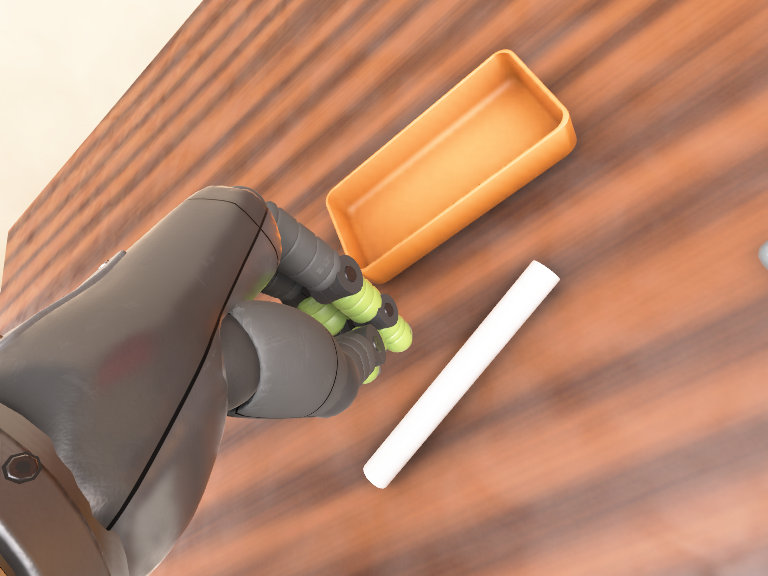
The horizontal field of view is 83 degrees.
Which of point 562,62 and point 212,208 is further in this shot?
point 562,62

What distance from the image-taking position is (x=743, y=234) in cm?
20.9

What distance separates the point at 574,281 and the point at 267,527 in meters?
0.27

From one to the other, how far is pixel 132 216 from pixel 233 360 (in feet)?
1.85

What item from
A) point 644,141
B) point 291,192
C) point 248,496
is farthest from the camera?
point 291,192

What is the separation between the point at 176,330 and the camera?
0.267 ft

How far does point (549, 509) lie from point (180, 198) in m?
0.48

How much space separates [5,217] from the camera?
1280 millimetres

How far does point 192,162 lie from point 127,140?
205mm

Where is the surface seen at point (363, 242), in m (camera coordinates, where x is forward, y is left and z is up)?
(0.329, 0.015, 0.034)

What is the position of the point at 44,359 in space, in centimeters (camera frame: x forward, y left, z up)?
(6.8, 5.3, -1.1)

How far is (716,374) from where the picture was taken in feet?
0.65

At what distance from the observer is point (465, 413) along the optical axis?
25.7 centimetres

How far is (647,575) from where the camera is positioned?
7.59 inches

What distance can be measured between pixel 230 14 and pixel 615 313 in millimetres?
602

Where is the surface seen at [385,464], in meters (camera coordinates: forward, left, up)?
(0.256, -0.001, -0.104)

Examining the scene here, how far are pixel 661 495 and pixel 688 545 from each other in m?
0.02

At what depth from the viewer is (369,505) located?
0.896 ft

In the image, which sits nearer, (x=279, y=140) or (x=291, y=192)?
(x=291, y=192)

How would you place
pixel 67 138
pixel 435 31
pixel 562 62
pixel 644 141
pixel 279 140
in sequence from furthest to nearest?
pixel 67 138, pixel 279 140, pixel 435 31, pixel 562 62, pixel 644 141

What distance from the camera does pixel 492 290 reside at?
0.27 meters

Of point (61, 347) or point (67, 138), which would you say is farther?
point (67, 138)

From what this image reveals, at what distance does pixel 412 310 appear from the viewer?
0.972 ft
